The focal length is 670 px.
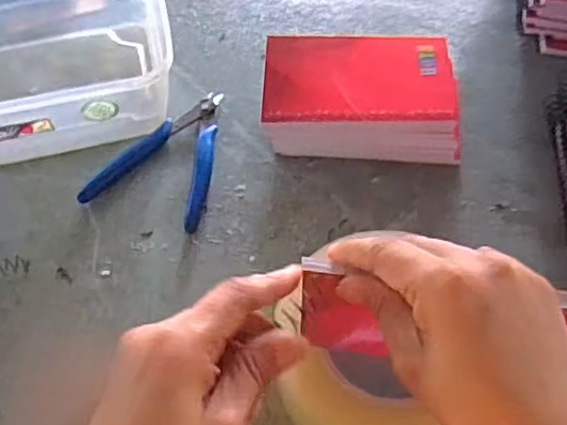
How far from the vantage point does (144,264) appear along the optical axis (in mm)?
455

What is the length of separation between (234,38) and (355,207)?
0.661 feet

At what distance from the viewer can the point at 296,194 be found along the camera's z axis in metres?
0.48

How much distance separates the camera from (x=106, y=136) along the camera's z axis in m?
0.50

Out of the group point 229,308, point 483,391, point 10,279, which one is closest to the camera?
point 483,391

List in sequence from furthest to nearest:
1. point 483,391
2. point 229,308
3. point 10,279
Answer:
point 10,279
point 229,308
point 483,391

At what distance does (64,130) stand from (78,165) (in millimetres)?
34

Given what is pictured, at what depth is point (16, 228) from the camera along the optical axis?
48.0 cm

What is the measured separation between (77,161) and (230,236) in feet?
0.46

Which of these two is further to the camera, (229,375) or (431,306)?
(229,375)

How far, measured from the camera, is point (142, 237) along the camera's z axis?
1.534 ft

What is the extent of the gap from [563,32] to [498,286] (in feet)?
1.14

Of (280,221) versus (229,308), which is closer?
(229,308)

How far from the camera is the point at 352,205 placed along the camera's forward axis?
18.70 inches

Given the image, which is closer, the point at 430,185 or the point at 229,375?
the point at 229,375

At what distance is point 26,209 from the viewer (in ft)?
1.61

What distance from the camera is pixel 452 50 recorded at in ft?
1.81

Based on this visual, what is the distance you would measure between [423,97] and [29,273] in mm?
294

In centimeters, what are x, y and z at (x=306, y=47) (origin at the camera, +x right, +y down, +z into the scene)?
(1.7, -12.1, 49.1)

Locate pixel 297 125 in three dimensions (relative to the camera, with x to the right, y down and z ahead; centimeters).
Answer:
(1.0, -6.3, 49.1)

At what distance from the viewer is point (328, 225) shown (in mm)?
467

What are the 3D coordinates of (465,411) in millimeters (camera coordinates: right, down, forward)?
(68, 75, 252)

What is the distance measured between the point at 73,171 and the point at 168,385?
296 mm
